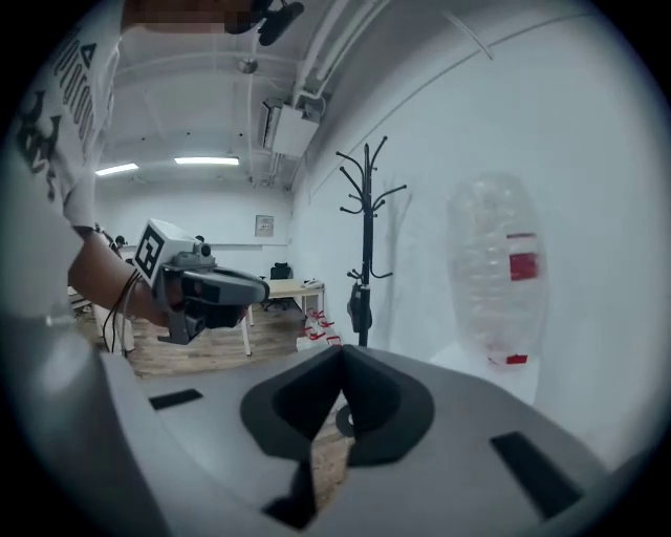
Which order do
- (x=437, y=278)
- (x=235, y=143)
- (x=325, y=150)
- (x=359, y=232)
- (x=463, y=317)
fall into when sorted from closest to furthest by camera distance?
(x=463, y=317)
(x=437, y=278)
(x=359, y=232)
(x=325, y=150)
(x=235, y=143)

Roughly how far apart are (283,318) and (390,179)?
2.567 meters

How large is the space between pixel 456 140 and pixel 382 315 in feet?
3.494

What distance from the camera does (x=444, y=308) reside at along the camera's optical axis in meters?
0.637

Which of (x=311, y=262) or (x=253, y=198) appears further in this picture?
(x=253, y=198)

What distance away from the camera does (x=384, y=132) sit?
0.909 meters

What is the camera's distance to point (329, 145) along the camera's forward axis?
5.523ft

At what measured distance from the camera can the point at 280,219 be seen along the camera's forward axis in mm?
3572

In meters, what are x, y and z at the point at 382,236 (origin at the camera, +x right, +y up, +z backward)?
(0.303, 0.201, -1.003)

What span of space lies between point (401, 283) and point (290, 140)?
7.651 feet

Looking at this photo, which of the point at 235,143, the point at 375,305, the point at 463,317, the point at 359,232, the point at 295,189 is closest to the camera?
the point at 463,317

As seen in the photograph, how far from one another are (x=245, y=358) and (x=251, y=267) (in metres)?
2.358

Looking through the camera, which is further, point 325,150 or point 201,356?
point 325,150

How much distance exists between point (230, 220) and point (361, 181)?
3203 millimetres

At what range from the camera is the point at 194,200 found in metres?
2.681

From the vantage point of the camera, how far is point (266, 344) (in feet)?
5.917

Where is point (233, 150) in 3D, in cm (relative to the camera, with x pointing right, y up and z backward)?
(-189.8, 216.7, -224.1)

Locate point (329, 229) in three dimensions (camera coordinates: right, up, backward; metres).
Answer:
(-0.066, 0.423, -1.729)

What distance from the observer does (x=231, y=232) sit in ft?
10.280

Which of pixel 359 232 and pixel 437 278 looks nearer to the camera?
pixel 437 278

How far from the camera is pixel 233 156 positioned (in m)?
1.992

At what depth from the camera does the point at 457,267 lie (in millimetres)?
388

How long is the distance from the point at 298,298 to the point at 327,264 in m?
1.485
